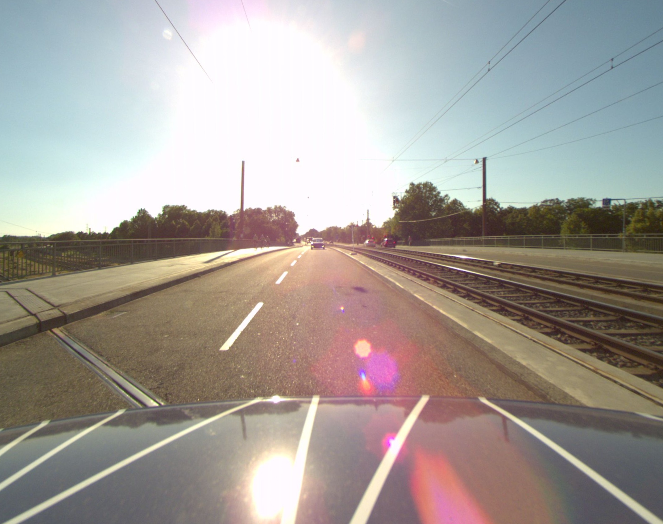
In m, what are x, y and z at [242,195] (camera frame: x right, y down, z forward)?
(-11.58, -8.57, 40.43)

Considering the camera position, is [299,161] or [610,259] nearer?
[610,259]

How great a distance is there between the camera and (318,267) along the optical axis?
15.7m

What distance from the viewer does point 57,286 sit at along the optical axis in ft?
30.6

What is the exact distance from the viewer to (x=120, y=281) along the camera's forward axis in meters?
10.4

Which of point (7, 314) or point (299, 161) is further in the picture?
point (299, 161)

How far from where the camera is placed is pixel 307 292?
905cm

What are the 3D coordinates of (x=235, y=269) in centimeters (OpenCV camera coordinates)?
(-461, 35, 1535)

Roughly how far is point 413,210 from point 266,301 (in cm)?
6633

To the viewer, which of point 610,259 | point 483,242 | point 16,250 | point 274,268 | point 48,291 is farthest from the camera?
point 483,242

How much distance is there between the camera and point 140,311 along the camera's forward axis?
724 centimetres

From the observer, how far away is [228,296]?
28.7 feet

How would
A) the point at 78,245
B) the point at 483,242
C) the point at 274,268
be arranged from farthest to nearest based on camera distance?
1. the point at 483,242
2. the point at 274,268
3. the point at 78,245

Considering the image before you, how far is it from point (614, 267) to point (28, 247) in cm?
2390

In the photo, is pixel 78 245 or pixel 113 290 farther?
pixel 78 245

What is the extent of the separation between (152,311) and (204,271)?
242 inches

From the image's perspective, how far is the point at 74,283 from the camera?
32.3 feet

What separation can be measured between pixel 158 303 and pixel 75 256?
6.67m

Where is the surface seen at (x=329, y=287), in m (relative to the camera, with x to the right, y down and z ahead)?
(-0.08, 0.73, 9.86)

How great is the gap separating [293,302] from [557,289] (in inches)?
250

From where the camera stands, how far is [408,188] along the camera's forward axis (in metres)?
76.1

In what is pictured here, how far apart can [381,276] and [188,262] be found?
1146 cm

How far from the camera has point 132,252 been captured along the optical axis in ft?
51.8
